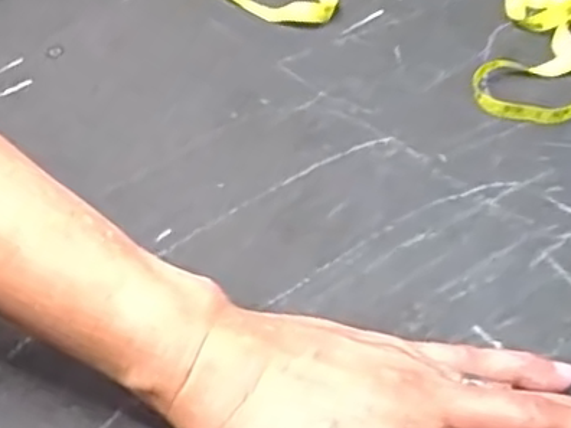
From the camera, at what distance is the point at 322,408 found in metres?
0.295

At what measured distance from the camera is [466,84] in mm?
485

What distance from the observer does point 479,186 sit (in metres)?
0.431

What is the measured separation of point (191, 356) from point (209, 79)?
265 mm

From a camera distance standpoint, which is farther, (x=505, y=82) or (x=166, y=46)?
(x=166, y=46)

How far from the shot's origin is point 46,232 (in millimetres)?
300

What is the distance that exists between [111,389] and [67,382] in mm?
22

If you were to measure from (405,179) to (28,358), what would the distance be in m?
0.214

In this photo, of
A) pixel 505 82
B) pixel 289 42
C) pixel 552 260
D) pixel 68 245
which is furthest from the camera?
pixel 289 42

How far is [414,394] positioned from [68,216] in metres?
0.145

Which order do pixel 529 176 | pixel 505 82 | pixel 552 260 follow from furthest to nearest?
pixel 505 82
pixel 529 176
pixel 552 260

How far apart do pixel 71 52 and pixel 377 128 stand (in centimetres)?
24.2

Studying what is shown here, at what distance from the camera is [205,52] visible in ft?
1.806

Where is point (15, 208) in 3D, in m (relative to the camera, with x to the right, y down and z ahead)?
(-0.101, -0.002, 0.299)

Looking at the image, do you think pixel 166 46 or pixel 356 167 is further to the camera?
pixel 166 46

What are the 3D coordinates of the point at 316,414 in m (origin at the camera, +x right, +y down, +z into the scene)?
(0.011, 0.071, 0.295)

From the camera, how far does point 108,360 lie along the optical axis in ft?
0.989

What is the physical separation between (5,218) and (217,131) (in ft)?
0.677

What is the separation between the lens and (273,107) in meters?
0.500

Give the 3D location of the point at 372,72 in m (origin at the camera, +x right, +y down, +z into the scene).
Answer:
(0.055, -0.089, 0.512)

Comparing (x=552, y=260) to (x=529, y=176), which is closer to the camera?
(x=552, y=260)

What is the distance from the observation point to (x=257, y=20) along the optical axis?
57.9 centimetres

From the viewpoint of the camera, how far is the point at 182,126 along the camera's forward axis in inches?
19.51
